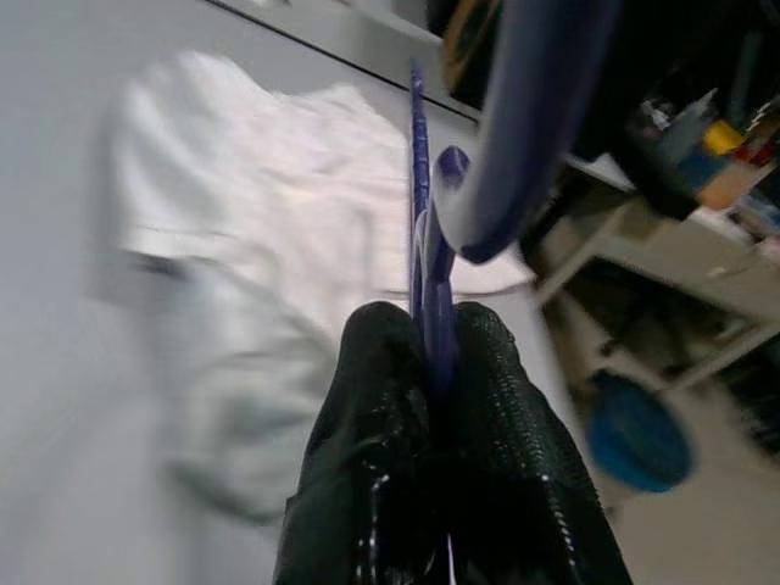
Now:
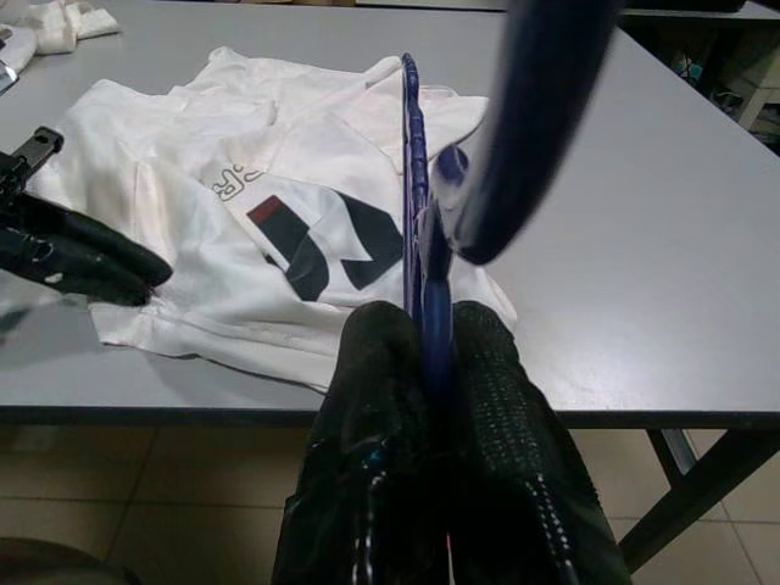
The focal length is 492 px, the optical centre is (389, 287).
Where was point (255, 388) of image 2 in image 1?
out of view
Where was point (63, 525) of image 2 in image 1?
out of view
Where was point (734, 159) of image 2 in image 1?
hidden
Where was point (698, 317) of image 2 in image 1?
out of view
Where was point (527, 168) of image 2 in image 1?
on the gripper
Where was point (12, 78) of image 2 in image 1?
out of view
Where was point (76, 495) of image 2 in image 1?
out of view
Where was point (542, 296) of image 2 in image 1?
out of view
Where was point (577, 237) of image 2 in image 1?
[244, 555]
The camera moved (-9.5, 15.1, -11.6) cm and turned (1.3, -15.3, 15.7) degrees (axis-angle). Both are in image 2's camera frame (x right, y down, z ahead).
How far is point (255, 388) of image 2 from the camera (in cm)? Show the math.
Same point in image 1: out of view, so can't triangulate
Depth by eye ≈ 22.7 cm
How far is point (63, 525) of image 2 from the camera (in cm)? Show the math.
Same point in image 1: out of view, so can't triangulate
Depth by eye ≈ 79.3 cm
